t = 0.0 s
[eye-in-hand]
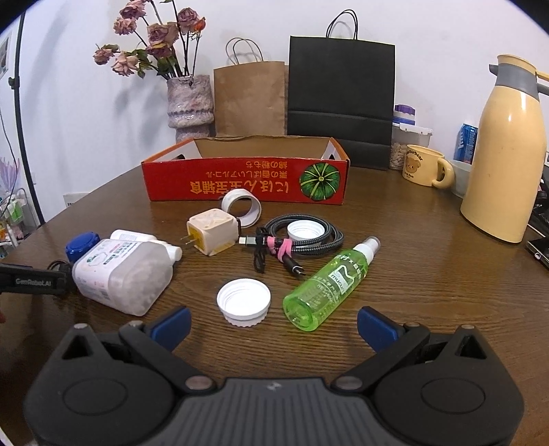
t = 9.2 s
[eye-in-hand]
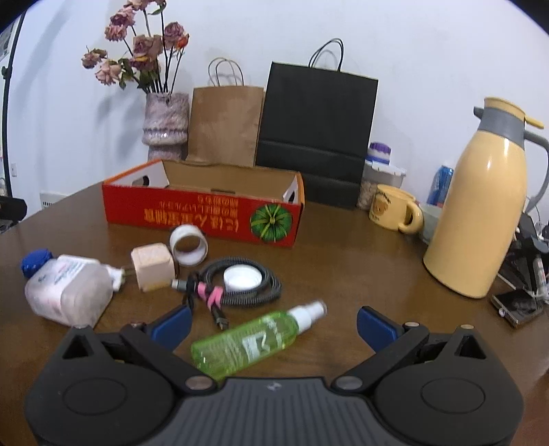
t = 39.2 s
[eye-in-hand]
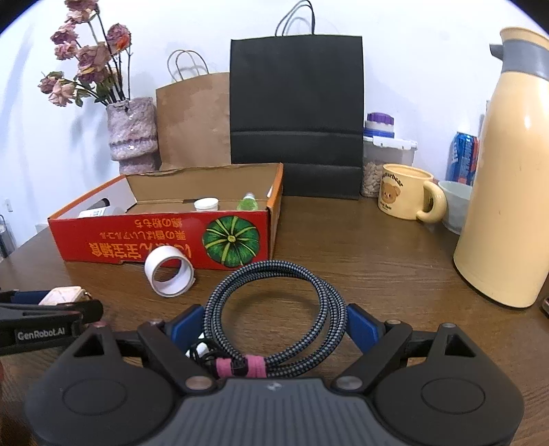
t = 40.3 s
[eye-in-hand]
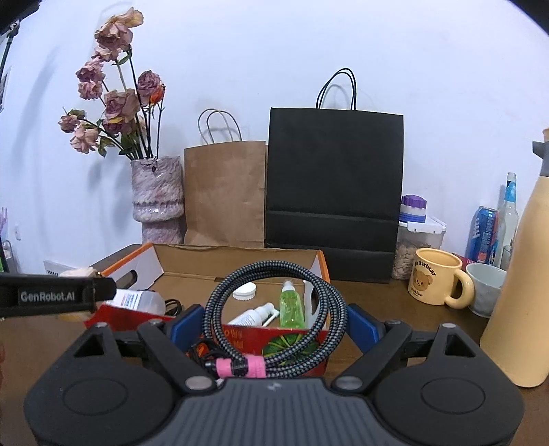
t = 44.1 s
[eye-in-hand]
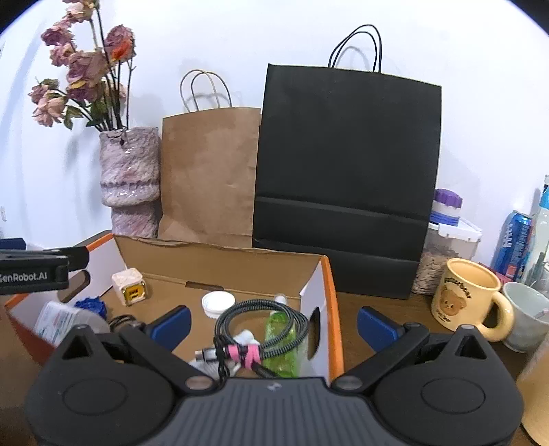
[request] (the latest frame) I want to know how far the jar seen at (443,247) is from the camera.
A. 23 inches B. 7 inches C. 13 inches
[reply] C
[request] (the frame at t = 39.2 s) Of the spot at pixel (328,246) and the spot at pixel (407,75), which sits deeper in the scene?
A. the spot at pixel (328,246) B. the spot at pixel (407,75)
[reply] B
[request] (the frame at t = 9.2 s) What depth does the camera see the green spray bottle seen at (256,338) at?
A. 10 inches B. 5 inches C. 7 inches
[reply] C
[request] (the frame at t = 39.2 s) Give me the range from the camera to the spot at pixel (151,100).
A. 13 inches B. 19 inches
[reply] B
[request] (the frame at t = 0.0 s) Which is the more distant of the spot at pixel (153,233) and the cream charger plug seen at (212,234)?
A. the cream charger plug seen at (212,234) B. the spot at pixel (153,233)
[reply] B
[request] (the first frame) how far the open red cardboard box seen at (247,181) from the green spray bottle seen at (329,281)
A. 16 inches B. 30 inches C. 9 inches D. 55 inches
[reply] C
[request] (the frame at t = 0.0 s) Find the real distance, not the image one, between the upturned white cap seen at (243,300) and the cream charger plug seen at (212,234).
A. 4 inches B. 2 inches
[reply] A
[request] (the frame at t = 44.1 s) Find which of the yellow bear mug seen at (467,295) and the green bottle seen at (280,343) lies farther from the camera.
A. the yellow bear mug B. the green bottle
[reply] A
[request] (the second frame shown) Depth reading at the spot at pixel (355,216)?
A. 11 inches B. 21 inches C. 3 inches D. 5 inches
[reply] B
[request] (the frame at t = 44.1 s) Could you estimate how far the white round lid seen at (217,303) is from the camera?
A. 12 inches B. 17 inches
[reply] A
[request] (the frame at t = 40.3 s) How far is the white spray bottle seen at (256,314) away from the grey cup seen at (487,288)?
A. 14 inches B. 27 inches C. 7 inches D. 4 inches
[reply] A
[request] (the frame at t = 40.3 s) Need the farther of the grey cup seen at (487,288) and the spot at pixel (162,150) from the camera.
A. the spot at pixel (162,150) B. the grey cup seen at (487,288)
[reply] A
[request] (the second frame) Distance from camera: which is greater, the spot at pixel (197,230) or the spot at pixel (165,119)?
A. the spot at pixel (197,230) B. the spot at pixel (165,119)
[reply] B
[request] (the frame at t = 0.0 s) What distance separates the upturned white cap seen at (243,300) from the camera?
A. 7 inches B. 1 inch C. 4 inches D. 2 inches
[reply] A
